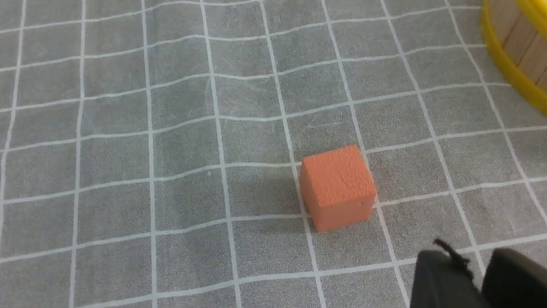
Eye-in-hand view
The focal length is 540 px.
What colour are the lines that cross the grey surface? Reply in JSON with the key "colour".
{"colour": "white"}
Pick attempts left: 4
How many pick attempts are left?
4 pick attempts
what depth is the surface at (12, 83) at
0.399 m
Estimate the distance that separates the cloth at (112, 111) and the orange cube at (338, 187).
0.175 m
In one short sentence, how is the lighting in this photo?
The lighting is soft and fairly even, with no harsh shadows.
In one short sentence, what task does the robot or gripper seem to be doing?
It seems to be moving to pick up the small block.
